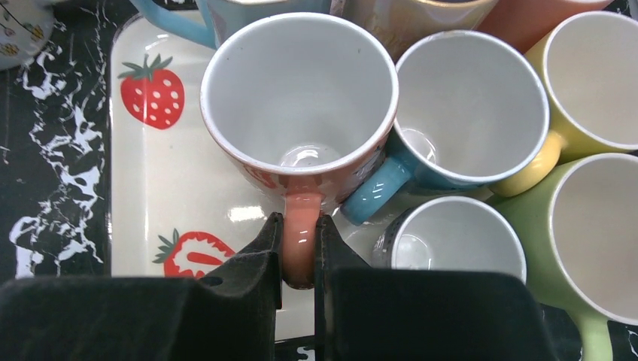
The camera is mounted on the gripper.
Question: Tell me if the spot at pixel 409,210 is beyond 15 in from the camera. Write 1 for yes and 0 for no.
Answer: 0

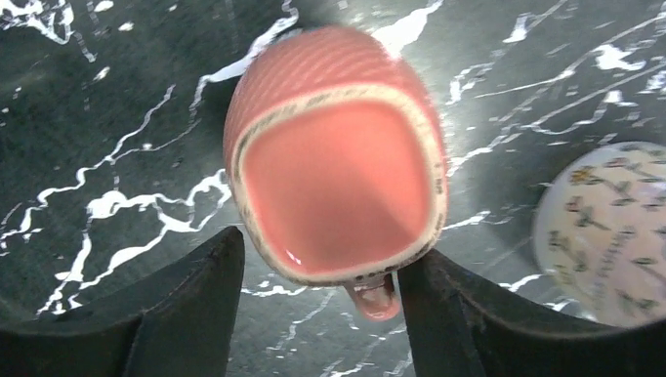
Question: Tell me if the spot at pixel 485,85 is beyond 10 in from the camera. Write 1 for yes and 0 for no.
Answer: 0

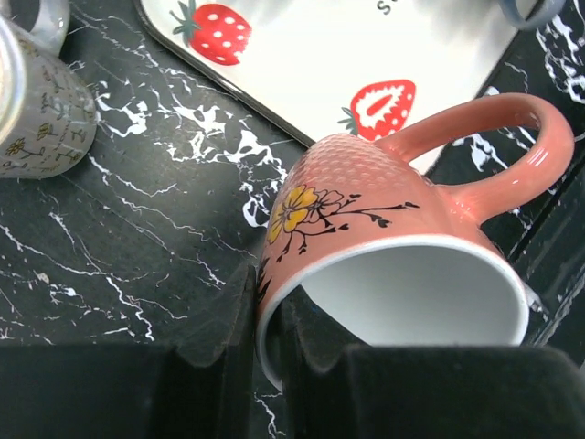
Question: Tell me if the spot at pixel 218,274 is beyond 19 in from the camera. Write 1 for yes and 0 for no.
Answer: 0

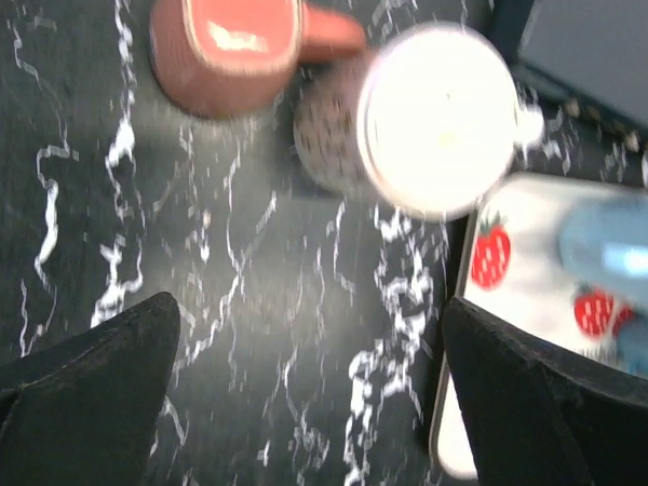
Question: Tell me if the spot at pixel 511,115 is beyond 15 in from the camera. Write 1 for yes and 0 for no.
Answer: 0

